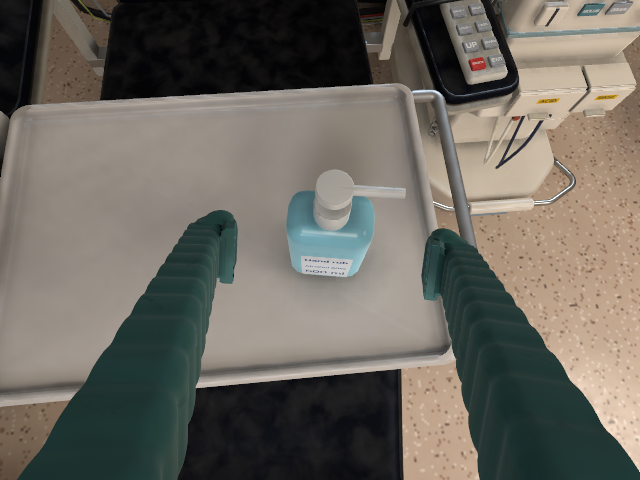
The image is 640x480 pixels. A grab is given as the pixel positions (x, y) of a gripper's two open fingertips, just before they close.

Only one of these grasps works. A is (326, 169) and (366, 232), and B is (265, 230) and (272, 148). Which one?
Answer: A

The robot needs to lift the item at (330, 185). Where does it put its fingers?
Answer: [[346, 164], [347, 244]]

